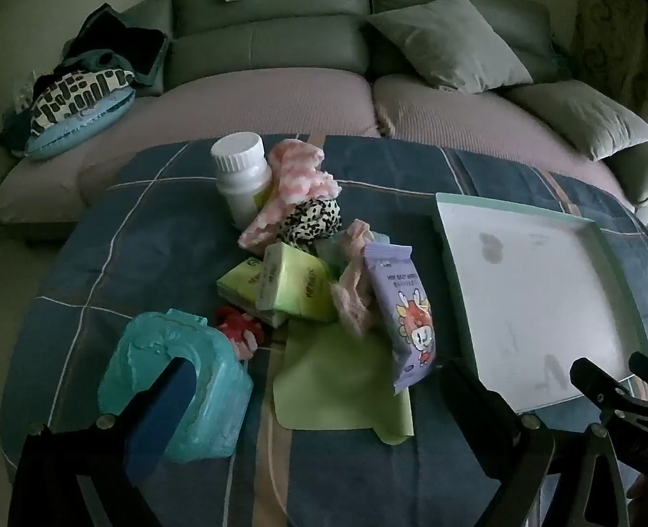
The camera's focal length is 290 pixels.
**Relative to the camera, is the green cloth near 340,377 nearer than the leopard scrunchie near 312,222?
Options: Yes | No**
Yes

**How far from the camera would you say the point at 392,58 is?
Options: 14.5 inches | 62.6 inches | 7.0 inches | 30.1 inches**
30.1 inches

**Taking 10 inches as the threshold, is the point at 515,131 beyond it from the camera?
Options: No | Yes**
Yes

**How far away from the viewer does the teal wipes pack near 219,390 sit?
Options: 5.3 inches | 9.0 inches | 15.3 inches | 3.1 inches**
5.3 inches

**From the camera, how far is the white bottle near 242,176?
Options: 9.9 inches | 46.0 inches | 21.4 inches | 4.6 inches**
9.9 inches

